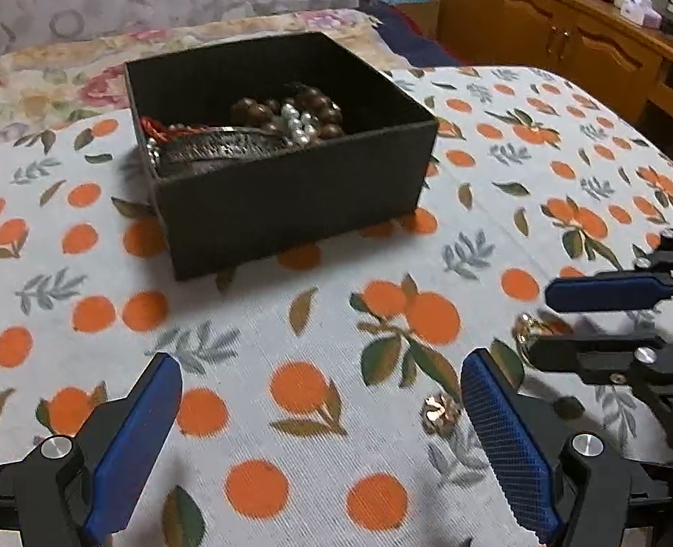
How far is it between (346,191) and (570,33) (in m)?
1.458

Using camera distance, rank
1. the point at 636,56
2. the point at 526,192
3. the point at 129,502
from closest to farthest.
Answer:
the point at 129,502
the point at 526,192
the point at 636,56

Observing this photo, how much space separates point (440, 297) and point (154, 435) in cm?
13.7

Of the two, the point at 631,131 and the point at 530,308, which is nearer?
the point at 530,308

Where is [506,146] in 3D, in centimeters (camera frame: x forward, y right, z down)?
(28.8, 12.1, -8.8)

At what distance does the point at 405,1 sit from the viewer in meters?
1.599

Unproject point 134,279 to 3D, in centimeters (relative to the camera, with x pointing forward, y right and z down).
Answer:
(18.4, -9.1, 0.4)

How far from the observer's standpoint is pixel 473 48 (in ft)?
5.177

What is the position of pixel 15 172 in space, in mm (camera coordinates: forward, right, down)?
(225, -209, -62)

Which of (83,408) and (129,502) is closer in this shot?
(129,502)

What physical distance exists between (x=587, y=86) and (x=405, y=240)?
138.5 cm

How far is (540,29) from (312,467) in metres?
1.622

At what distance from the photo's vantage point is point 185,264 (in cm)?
17.7

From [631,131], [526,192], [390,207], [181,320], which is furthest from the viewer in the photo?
[631,131]

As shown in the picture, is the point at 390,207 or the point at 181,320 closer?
the point at 181,320

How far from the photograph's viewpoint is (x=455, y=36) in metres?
1.640

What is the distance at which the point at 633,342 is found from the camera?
0.438ft

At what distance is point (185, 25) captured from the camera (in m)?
1.708

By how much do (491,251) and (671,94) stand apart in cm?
123.9

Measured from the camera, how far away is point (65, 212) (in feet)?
0.677

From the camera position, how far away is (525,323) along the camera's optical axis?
18.8cm

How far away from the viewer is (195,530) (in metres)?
0.120

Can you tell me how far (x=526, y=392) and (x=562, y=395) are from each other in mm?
18
